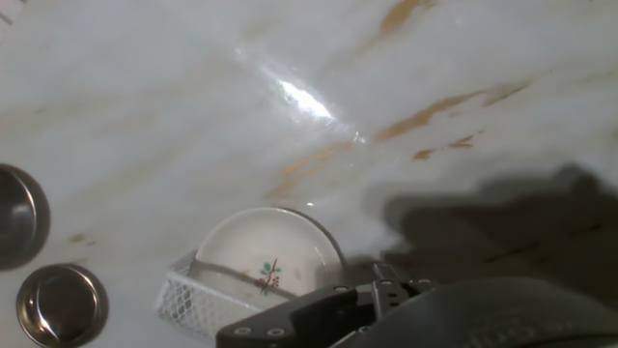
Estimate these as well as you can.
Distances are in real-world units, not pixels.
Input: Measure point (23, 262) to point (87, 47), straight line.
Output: Roughly 15.9 cm.
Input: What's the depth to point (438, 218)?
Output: That's 29.9 cm.
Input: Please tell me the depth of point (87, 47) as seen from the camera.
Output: 30.8 cm.
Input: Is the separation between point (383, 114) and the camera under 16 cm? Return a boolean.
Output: false
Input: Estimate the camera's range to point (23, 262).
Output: 31.3 cm or so.
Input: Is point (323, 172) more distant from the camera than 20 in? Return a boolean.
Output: false
